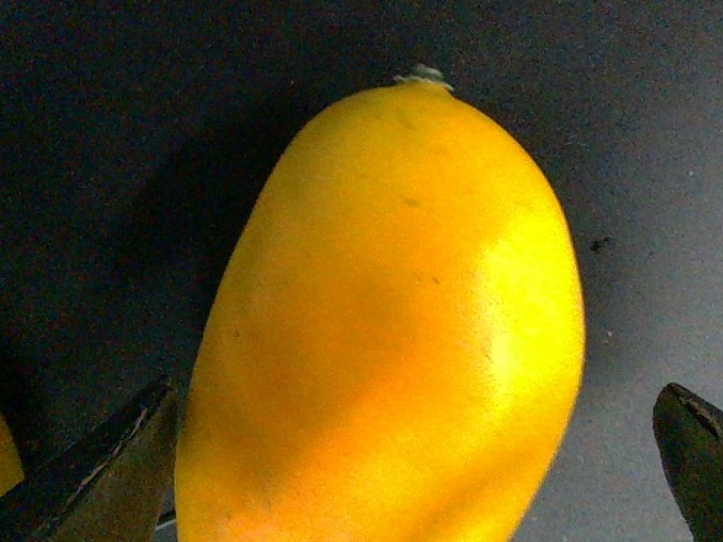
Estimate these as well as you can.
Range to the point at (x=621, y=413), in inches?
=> Close to 4.9 in.
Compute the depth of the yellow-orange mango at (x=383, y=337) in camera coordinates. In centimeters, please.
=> It's roughly 7.7 cm from the lens.
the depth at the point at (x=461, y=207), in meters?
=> Looks like 0.077 m.
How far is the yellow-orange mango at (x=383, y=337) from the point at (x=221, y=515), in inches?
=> Roughly 1.5 in.
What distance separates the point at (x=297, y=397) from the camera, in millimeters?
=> About 80 mm from the camera.
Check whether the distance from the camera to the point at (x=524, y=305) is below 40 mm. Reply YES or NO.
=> NO
